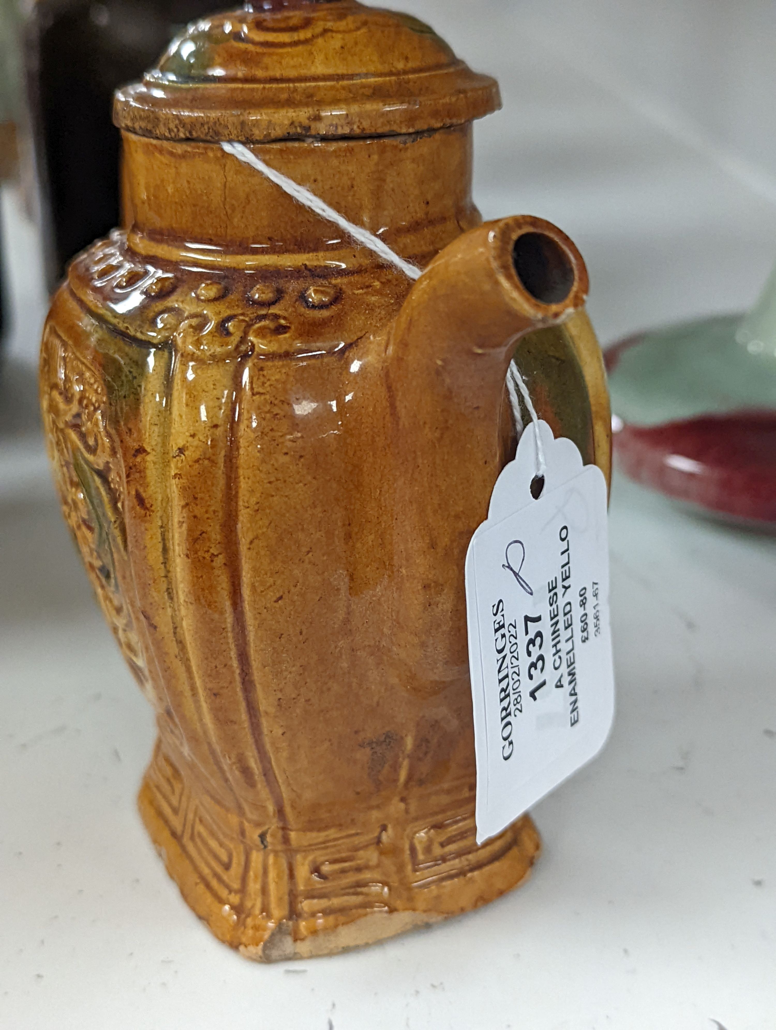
1. So how long's the white auction tag at x=537, y=628?
Judging from the image, the white auction tag at x=537, y=628 is about 69 mm long.
2. Seen from the camera, which is farther off, the spout opening at x=543, y=267 or the white auction tag at x=537, y=628?
Given the spout opening at x=543, y=267 and the white auction tag at x=537, y=628, the farther one from the lens is the white auction tag.
3. Can u tell how long the spout opening at x=543, y=267 is
At full length, the spout opening at x=543, y=267 measures close to 12 mm.
4. Can you estimate how long the teapot spout at x=474, y=410 is?
In the real world, the longest dimension of the teapot spout at x=474, y=410 is about 77 mm.
